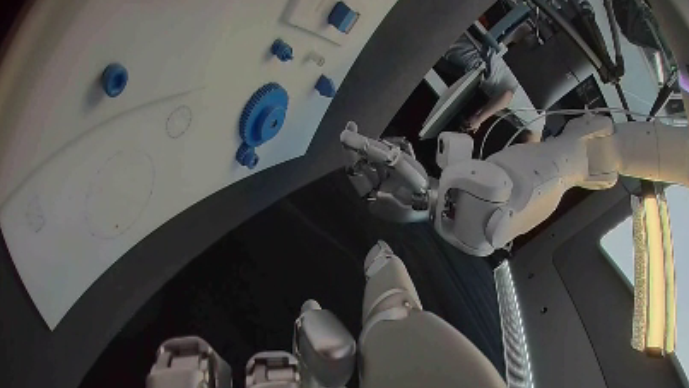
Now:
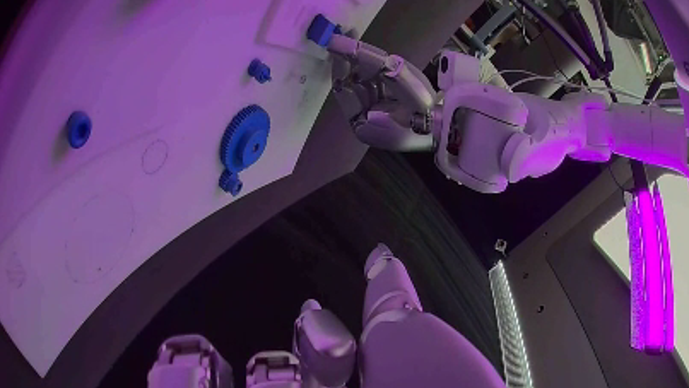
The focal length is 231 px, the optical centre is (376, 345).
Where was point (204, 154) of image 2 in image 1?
[224, 125]
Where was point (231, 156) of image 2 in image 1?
[250, 130]
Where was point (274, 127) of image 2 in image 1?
[291, 106]
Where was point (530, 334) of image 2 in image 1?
[533, 334]
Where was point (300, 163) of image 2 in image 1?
[313, 144]
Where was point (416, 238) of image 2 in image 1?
[422, 231]
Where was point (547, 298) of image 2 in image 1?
[552, 299]
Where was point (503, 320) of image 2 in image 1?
[506, 319]
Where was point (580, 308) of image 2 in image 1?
[584, 312]
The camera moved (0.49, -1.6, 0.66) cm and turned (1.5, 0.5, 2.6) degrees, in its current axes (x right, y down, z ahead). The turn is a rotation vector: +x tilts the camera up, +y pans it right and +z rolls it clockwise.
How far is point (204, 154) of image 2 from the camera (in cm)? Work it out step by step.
In image 1: (224, 125)
Lens distortion: too large to triangulate
Depth by eye ≈ 14.8 cm
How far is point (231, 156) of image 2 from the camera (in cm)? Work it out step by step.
In image 1: (250, 130)
Lens distortion: too large to triangulate
Depth by eye ≈ 17.0 cm
